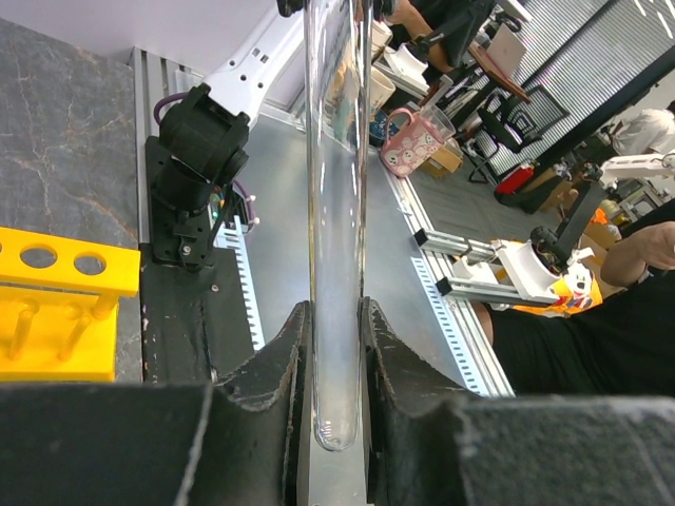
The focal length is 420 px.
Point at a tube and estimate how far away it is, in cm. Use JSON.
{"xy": [335, 23], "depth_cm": 11.2}
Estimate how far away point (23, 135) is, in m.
0.442
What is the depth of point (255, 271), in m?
0.524
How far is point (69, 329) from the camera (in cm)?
34.5
